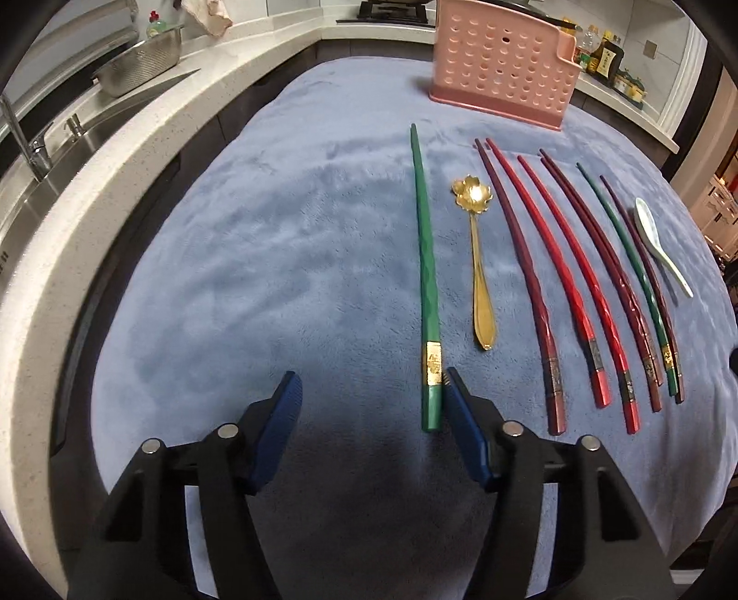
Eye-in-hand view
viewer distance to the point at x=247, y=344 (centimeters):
13
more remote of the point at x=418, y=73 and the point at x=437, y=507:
point at x=418, y=73
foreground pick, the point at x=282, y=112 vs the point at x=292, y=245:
point at x=292, y=245
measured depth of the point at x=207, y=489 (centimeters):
5
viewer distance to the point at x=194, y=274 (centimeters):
14
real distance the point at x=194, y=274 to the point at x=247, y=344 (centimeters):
6
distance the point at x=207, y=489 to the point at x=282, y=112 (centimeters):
34
